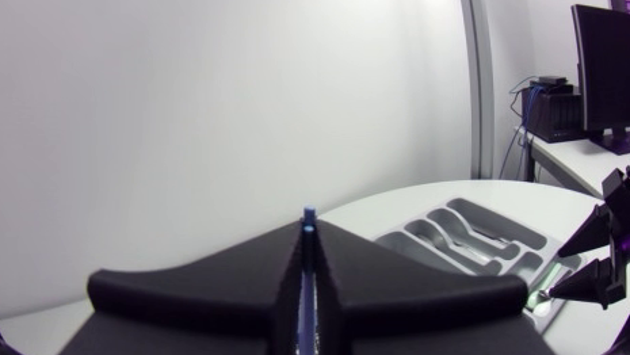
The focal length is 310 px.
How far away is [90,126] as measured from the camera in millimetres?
490

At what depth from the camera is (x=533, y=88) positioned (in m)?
1.033

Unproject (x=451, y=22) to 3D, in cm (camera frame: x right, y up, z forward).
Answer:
(53.5, 58.5, 99.0)

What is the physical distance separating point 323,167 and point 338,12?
16.54 inches

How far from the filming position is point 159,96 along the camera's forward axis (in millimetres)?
558

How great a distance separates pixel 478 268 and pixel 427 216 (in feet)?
0.561

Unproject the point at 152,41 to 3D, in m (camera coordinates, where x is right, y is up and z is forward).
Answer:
(-0.333, 0.271, 0.518)

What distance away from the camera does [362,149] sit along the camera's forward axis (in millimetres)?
880

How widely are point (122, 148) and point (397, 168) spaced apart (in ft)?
2.626

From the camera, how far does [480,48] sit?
724 mm

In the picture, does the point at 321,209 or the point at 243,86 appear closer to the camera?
the point at 243,86

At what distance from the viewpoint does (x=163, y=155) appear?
59.1cm

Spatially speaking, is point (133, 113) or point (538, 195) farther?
point (538, 195)

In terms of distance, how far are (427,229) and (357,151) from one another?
13.66 inches

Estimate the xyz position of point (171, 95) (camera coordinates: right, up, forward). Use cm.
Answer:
(-29.9, 16.6, 57.1)

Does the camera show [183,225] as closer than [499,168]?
Yes

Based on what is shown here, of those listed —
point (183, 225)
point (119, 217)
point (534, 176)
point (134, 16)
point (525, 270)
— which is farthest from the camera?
point (534, 176)

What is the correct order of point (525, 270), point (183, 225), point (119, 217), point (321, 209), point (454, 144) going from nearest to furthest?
point (525, 270) < point (119, 217) < point (183, 225) < point (321, 209) < point (454, 144)

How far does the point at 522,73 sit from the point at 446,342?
1984mm

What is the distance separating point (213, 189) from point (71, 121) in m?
0.354

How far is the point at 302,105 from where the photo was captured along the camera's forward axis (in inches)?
29.24

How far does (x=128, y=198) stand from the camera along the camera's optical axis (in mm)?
568

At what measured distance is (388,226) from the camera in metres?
0.712
